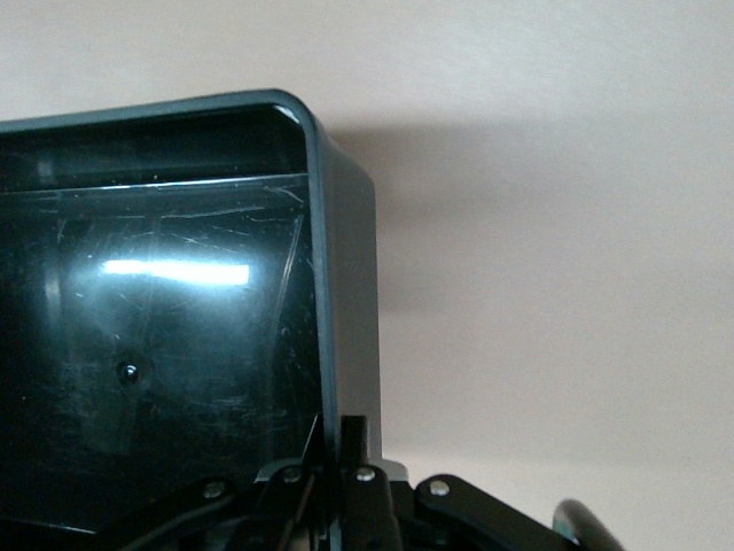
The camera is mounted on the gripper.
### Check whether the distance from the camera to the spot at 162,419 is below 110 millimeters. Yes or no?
no

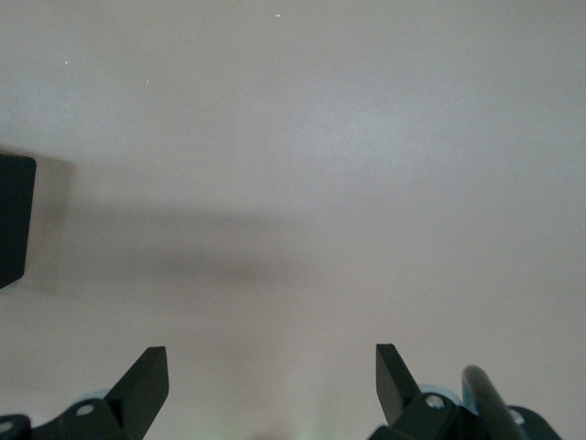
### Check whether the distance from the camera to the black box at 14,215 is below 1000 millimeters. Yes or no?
yes

